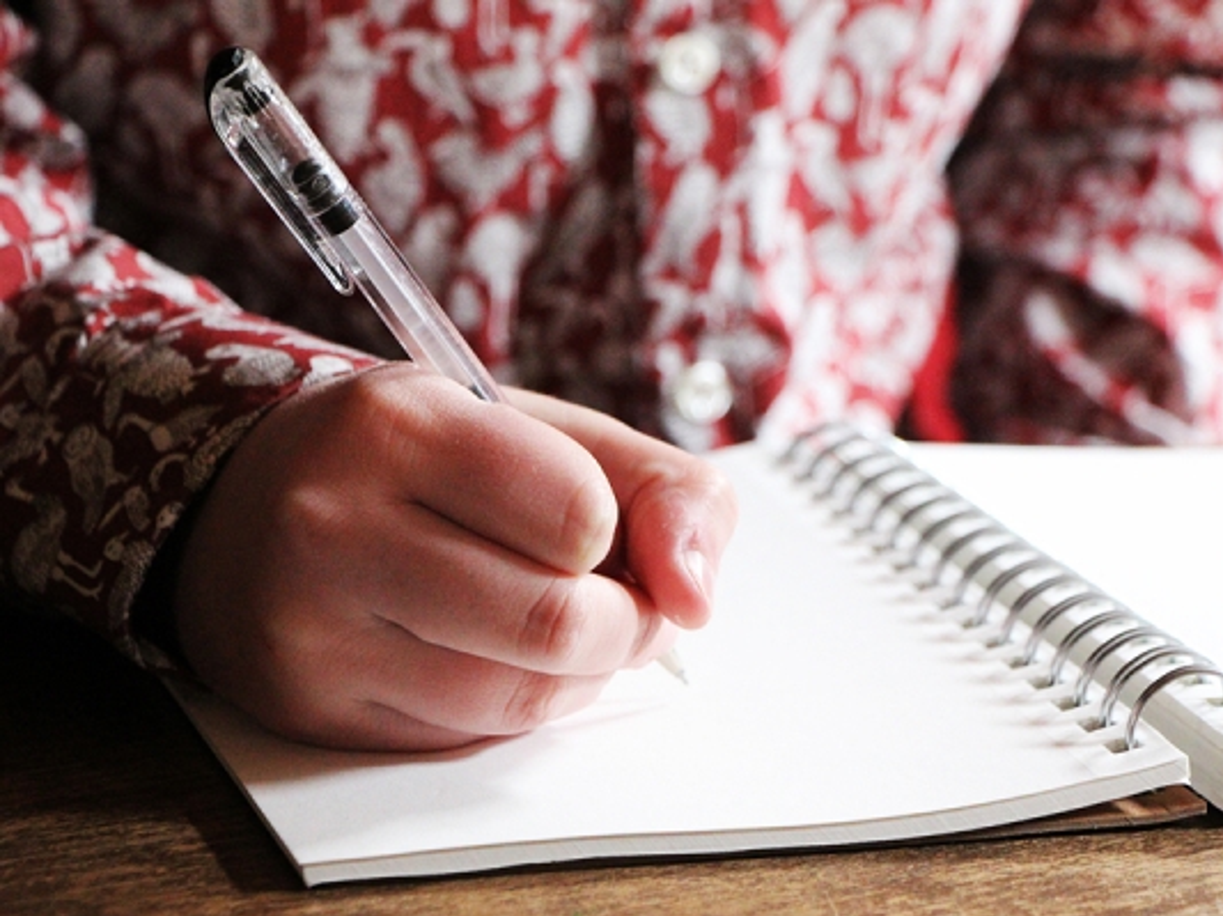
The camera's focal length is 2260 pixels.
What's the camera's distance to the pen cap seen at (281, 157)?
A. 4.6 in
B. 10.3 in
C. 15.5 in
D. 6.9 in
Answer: C
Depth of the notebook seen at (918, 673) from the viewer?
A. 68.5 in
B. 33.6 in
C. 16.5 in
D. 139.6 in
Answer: C
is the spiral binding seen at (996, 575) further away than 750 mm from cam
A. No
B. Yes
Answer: A
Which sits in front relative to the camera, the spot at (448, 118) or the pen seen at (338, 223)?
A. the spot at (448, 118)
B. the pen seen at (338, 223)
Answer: B
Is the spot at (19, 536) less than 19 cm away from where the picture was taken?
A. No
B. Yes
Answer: A
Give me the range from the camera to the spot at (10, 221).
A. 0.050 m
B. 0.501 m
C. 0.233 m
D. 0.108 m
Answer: B
